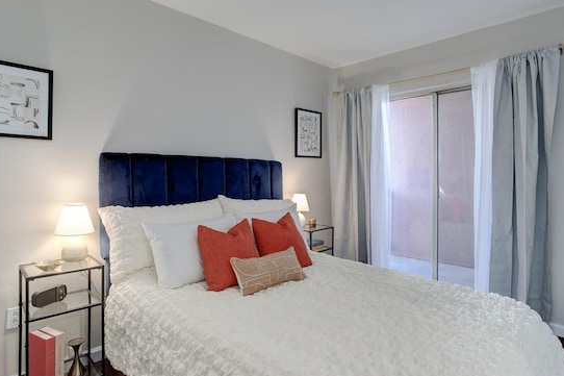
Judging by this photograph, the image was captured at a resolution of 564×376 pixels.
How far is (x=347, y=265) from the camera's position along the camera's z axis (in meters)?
2.47

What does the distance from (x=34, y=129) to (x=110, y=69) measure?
2.11 ft

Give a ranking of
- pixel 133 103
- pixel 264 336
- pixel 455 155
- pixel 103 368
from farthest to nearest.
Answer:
pixel 455 155 > pixel 133 103 > pixel 103 368 > pixel 264 336

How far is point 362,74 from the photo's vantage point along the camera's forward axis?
13.0ft

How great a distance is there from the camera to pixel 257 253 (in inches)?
86.4

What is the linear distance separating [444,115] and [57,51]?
3272mm

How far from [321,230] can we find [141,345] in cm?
241

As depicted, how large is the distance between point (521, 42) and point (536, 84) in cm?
42

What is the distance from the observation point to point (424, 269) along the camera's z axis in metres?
3.69

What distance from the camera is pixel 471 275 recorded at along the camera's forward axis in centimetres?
336

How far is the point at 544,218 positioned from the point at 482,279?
0.71 meters

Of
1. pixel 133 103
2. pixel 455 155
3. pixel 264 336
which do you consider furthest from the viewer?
pixel 455 155

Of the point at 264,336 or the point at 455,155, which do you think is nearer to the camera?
the point at 264,336

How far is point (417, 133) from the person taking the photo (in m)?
3.68

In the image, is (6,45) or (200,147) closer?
(6,45)

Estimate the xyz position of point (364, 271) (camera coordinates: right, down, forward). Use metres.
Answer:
(0.55, 0.56, 2.32)

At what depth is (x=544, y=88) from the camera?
8.75 ft

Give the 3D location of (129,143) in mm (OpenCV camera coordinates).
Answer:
(-1086, -317, 2522)

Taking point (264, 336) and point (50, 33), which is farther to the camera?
point (50, 33)

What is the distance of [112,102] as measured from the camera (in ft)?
8.04

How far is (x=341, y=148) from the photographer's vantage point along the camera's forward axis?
13.1 feet

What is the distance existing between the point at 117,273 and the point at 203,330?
909mm

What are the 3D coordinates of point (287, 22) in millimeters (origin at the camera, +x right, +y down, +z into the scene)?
(49, -1382, 2966)
